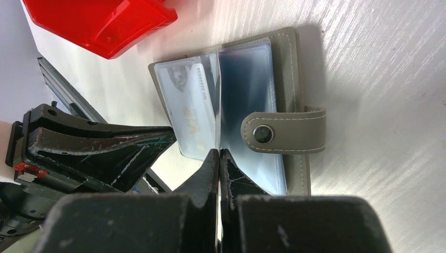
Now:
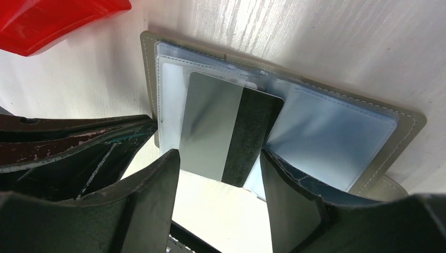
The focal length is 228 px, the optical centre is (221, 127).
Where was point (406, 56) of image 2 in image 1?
[413, 56]
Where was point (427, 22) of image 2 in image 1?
[432, 22]
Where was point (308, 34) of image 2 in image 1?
[319, 38]
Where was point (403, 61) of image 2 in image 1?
[411, 61]
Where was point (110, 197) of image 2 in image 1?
on the gripper
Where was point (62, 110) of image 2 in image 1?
[127, 107]
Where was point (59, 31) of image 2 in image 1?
[129, 38]
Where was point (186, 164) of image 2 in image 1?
hidden
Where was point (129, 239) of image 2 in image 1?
on the gripper
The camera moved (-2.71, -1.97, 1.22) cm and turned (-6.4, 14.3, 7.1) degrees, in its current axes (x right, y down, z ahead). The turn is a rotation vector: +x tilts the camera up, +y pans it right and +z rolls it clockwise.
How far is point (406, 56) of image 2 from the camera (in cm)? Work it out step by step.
In image 1: (413, 56)
Lens distortion: small
Without the rotation = (413, 56) rotated by (6.4, -14.3, -7.1) degrees = (327, 22)
Parallax in x = 327 − 406 = -79 px
Pixels from centre = 327 − 221 = 106 px
Depth = (focal length × move right − pixels from centre × move ahead) ÷ parallax = (228 × (-2.71) − 106 × 1.22) ÷ (-79) = (-617.88 − 129.32) ÷ (-79) = -747.2 ÷ (-79) = 9.5 cm
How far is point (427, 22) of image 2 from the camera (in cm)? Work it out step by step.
In image 1: (432, 22)
Lens distortion: small
Without the rotation = (432, 22) rotated by (6.4, -14.3, -7.1) degrees = (340, -10)
Parallax in x = 340 − 427 = -87 px
Pixels from centre = 340 − 221 = 119 px
Depth = (focal length × move right − pixels from centre × move ahead) ÷ parallax = (228 × (-2.71) − 119 × 1.22) ÷ (-87) = (-617.88 − 145.18) ÷ (-87) = -763.06 ÷ (-87) = 8.8 cm
